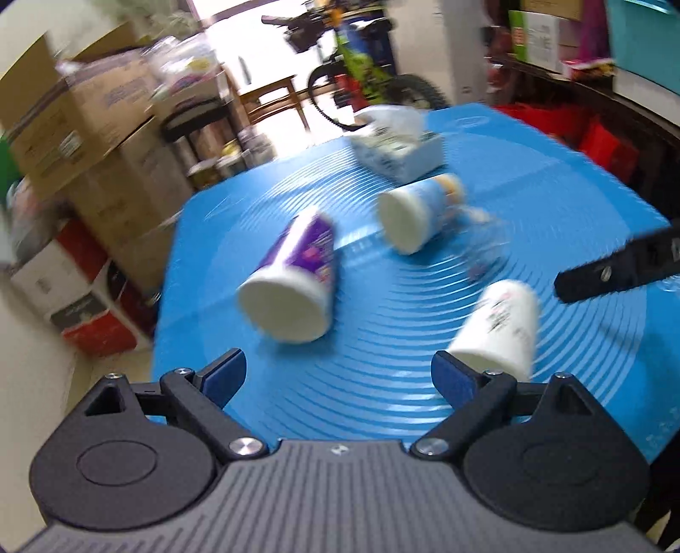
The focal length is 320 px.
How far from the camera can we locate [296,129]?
192.0 centimetres

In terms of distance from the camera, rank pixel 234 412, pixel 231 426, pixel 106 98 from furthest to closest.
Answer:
1. pixel 106 98
2. pixel 234 412
3. pixel 231 426

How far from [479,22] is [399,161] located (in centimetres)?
127.6

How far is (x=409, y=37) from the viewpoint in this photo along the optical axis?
1.325m

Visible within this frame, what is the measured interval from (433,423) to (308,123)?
2005 mm

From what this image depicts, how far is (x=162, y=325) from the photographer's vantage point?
1.139ft

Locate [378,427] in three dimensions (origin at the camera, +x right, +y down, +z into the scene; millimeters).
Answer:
(28, 111, 215)

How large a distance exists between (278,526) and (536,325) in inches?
8.22

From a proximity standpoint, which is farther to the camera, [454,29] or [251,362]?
[454,29]

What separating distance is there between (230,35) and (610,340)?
3146 millimetres

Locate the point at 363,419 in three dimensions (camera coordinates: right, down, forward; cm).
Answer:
(1.7, 10.7, 22.2)

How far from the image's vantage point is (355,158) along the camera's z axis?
1.590ft

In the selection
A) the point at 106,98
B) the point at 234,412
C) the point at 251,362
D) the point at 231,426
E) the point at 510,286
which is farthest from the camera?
the point at 106,98

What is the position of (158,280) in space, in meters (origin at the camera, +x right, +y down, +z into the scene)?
(-0.552, 0.009, 0.852)

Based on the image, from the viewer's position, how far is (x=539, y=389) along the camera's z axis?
0.269ft

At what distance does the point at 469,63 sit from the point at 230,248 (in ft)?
4.563

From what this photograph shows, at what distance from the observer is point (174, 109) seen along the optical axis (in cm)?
63.7

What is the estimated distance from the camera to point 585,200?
31.5 centimetres

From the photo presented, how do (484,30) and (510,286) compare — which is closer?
(510,286)

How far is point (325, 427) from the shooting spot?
8.83 inches

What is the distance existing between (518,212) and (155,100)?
841 mm

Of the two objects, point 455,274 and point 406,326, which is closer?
point 406,326

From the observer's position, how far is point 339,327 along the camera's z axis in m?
0.287
